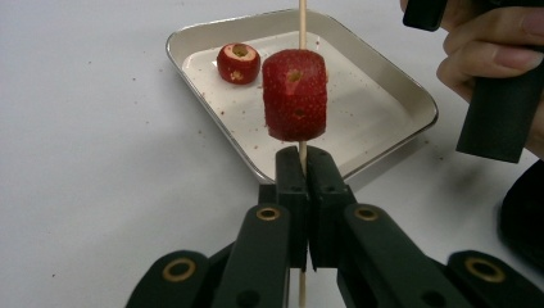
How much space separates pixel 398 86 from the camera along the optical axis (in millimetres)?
214

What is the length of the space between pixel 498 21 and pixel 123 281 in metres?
0.18

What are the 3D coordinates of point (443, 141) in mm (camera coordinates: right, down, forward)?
(124, -9, 201)

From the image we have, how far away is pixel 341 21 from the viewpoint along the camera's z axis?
0.942 ft

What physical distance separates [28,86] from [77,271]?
11.9cm

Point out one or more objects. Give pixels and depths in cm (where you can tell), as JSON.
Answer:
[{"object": "tray", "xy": [385, 82], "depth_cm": 22.0}, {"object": "thin wooden skewer", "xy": [302, 22]}]

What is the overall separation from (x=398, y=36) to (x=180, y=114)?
0.806ft

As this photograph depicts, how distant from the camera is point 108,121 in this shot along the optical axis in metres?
0.16

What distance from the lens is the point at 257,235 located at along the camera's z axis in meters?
0.06

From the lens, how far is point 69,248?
0.376ft

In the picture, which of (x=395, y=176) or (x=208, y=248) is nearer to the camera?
(x=208, y=248)

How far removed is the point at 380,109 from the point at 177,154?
14.5 centimetres

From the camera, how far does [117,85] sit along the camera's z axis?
17.5 centimetres

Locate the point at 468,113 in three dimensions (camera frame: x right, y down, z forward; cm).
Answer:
(9.1, -1.9, 12.7)

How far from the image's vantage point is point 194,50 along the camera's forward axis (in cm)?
20.2

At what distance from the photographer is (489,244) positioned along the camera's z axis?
0.15 meters

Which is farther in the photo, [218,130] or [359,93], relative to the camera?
[359,93]

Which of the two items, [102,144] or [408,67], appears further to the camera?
[408,67]
